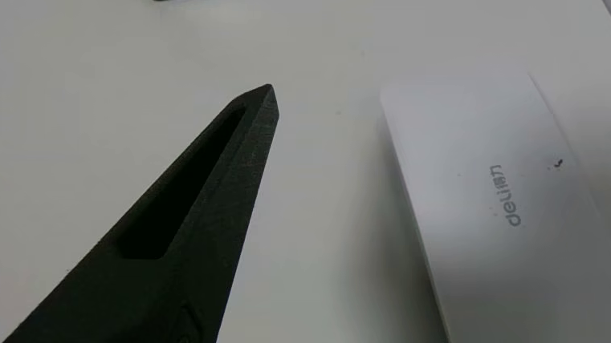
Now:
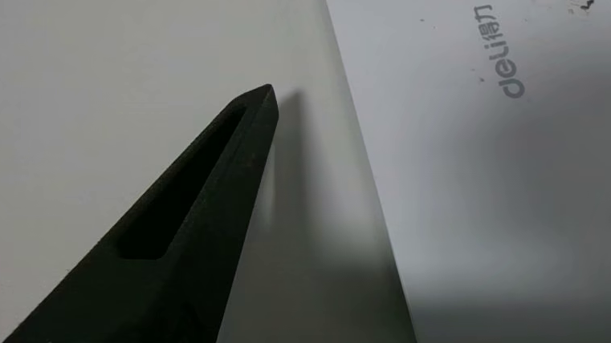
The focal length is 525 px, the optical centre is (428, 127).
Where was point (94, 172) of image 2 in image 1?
hidden
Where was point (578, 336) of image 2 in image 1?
out of view
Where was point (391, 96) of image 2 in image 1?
[432, 216]
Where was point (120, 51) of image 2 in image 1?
hidden
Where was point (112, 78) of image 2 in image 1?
hidden
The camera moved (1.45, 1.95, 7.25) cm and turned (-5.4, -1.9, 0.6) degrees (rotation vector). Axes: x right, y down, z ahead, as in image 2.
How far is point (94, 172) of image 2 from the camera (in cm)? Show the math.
Same point in image 1: hidden, so can't triangulate
Depth by eye ~ 14.4 cm
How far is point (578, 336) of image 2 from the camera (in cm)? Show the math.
Same point in image 1: out of view, so can't triangulate
Depth by eye ~ 8.8 cm
